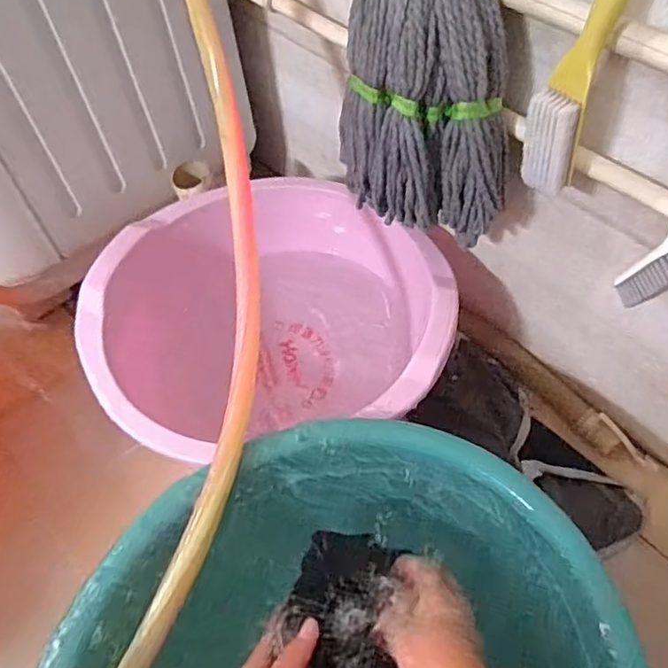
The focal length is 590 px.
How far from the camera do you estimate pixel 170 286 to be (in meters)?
0.763

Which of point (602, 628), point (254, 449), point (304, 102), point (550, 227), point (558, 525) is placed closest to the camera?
point (602, 628)

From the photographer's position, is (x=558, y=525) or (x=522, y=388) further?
(x=522, y=388)

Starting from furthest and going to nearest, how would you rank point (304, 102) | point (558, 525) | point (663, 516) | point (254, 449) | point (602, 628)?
point (304, 102), point (663, 516), point (254, 449), point (558, 525), point (602, 628)

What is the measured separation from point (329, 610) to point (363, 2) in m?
0.476

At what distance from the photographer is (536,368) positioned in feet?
2.513

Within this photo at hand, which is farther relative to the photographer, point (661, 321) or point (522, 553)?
point (661, 321)

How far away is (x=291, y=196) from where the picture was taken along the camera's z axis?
791 mm

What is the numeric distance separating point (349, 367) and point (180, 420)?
218mm

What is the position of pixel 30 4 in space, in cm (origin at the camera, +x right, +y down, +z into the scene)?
(-28.4, -31.3, 58.0)

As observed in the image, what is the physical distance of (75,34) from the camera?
0.626 metres

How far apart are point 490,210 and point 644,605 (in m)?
0.473

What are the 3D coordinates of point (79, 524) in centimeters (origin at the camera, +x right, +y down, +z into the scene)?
(-31.9, 23.9, 84.4)

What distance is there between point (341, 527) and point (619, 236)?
1.219 ft

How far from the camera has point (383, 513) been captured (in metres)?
0.531

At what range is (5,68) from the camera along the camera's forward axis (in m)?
0.599

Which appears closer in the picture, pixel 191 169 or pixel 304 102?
pixel 191 169

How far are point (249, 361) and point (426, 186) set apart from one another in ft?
0.746

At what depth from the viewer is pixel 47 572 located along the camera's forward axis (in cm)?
82.2

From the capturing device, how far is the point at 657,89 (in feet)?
1.367

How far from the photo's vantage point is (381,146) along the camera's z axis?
0.526 m

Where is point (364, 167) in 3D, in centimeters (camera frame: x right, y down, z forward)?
(3.1, -16.3, 56.6)

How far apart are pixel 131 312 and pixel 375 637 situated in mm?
459
